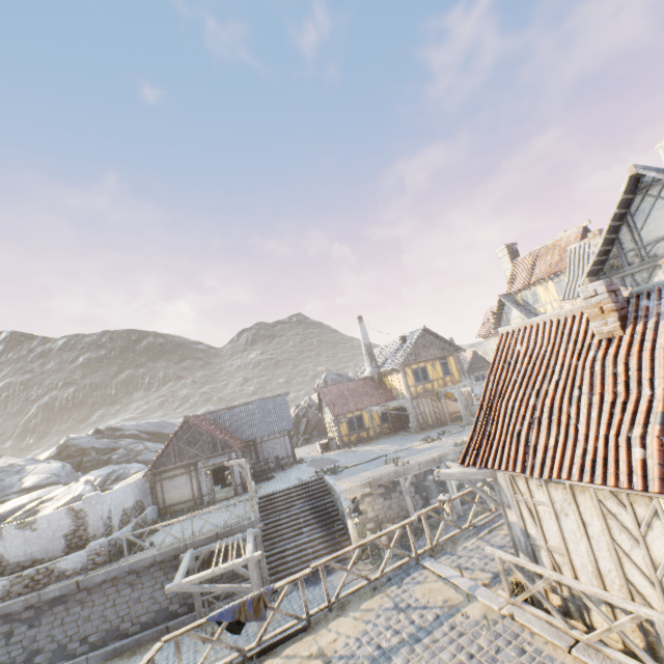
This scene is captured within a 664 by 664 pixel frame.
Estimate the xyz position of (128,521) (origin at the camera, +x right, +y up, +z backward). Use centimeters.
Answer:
(-1154, -1072, -1880)

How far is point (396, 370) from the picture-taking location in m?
30.3

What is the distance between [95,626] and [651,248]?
26.4 meters

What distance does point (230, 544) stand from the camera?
1511cm

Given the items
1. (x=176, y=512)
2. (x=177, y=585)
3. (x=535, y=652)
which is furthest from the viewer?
(x=176, y=512)

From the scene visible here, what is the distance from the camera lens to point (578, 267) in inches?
701

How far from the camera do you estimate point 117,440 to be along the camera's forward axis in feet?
120

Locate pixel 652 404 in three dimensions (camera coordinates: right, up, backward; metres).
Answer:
(5.38, -1.21, -5.58)

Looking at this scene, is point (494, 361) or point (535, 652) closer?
point (535, 652)

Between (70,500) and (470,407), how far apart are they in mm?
30459

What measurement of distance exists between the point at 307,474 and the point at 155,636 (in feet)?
37.2

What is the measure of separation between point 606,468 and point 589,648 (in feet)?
10.9

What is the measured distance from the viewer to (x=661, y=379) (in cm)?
564

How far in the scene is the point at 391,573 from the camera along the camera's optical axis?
9.59m

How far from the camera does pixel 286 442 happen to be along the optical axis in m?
29.0

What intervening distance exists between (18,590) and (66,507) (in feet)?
10.9

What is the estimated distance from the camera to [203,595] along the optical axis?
1556 centimetres

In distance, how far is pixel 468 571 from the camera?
8852 millimetres

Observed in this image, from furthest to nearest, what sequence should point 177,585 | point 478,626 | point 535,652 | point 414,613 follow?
point 177,585 → point 414,613 → point 478,626 → point 535,652

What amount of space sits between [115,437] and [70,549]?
24513mm

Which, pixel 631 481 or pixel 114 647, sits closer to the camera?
pixel 631 481

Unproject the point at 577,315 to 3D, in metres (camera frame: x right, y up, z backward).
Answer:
(5.99, 0.39, -8.10)

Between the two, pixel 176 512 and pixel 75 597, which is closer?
pixel 75 597
